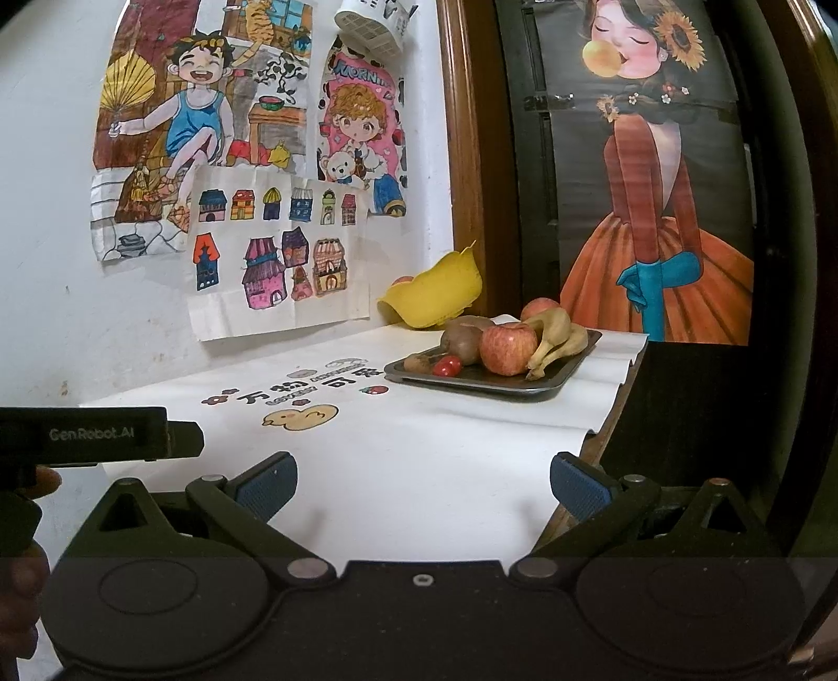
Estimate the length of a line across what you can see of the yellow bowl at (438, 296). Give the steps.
Real span ~ 17.0 cm
Edges: (399, 315), (478, 270)
Apparent span = sqrt((478 - 399)**2 + (315 - 270)**2) = 91 px
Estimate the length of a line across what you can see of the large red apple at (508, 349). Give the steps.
Real span ~ 6.2 cm
Edges: (480, 349), (536, 349)
Apparent span = 536 - 480 = 56 px
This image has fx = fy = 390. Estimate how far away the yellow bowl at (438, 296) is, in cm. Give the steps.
Depth = focal length * real span / apparent span = 390 * 17.0 / 91 = 72.9 cm
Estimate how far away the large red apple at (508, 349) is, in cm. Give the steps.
Depth = focal length * real span / apparent span = 390 * 6.2 / 56 = 43.2 cm
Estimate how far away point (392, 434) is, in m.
0.31
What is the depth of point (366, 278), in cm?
76.0
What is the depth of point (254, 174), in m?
0.52
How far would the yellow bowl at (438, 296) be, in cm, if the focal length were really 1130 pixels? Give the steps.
Depth = focal length * real span / apparent span = 1130 * 17.0 / 91 = 211.1 cm
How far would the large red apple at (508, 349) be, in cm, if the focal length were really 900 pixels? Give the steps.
Depth = focal length * real span / apparent span = 900 * 6.2 / 56 = 99.6 cm
